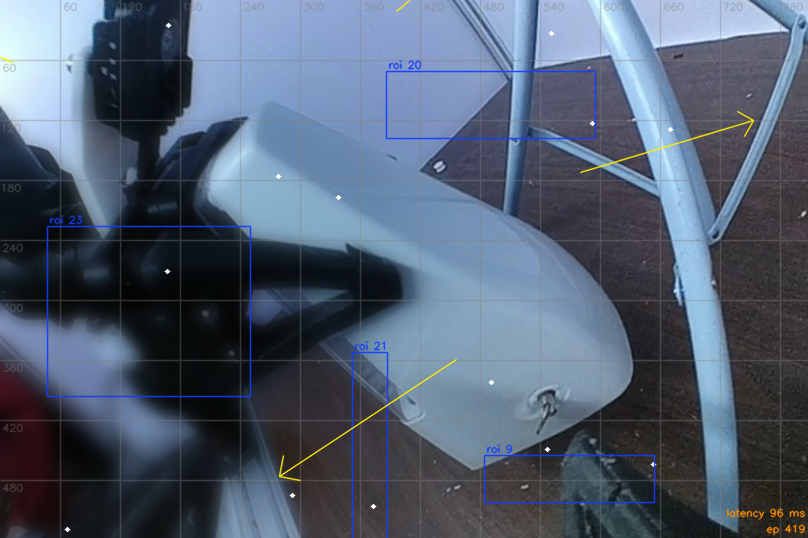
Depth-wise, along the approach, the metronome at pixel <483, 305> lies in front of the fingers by 7.2 cm.
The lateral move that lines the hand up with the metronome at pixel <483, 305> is 3.5 cm to the right.
